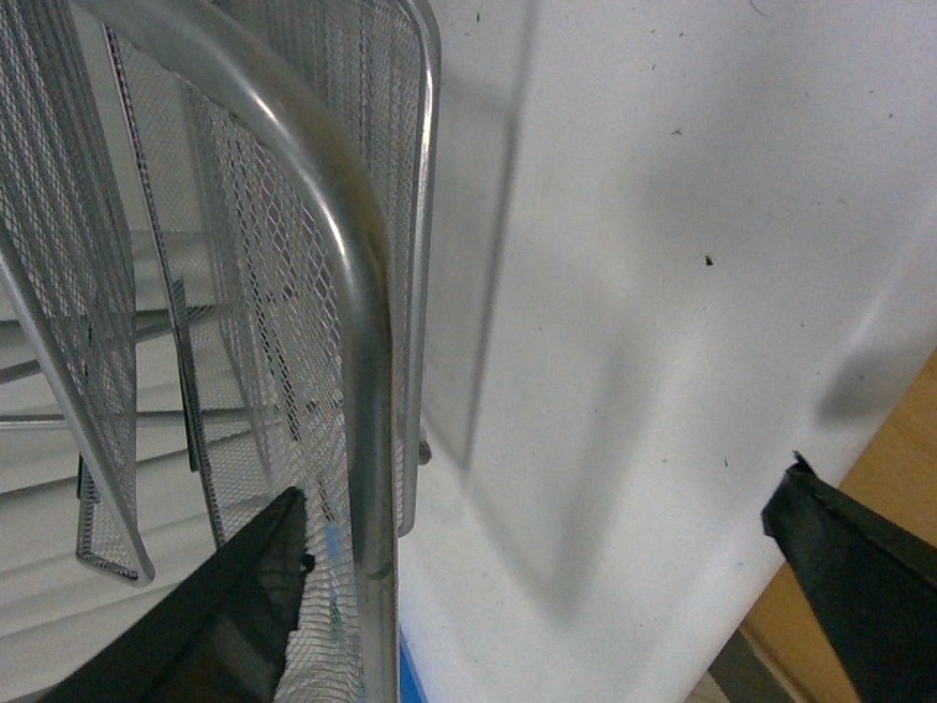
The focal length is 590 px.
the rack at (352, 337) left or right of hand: left
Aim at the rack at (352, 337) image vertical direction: up
